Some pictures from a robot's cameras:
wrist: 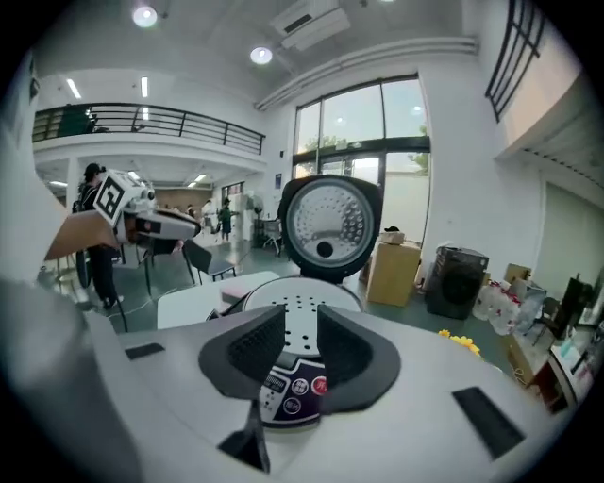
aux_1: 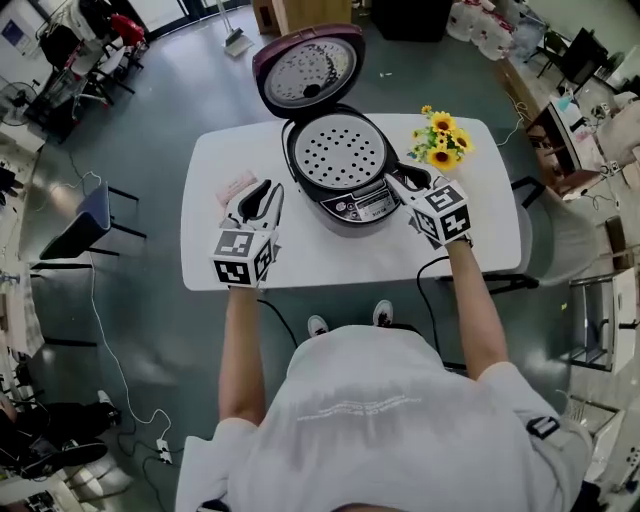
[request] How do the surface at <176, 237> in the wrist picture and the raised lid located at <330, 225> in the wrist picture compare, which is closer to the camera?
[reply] The surface at <176, 237> in the wrist picture
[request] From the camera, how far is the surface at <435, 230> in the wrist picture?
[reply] 1.94 metres
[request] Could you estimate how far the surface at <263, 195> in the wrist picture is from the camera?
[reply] 4.66 metres
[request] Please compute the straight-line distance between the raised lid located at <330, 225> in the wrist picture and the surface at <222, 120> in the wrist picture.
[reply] 4.97 metres
